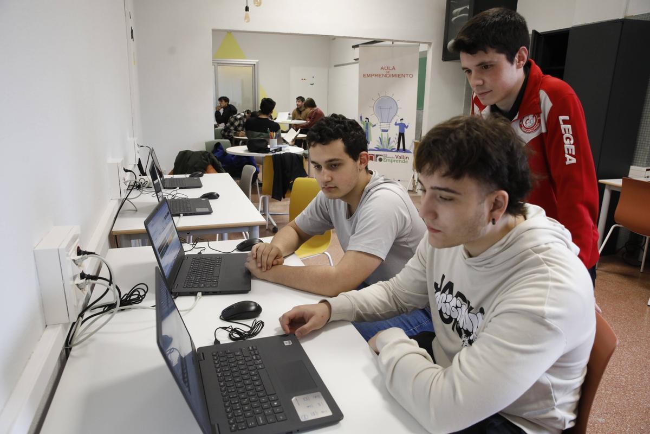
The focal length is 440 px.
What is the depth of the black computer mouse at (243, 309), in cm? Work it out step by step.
Edges: (220, 313), (262, 309)
Physical size ≈ 12.5 cm
Size in the image = √((262 - 220)² + (313 - 309)²) = 42 px
Depth = focal length · physical size / size in the image = 440 · 12.5 / 42 = 131.0 cm
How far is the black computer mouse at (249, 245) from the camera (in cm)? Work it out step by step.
Edges: (238, 251), (258, 238)
Physical size ≈ 10.5 cm
Size in the image = √((258 - 238)² + (251 - 238)²) = 24 px
Depth = focal length · physical size / size in the image = 440 · 10.5 / 24 = 192.5 cm
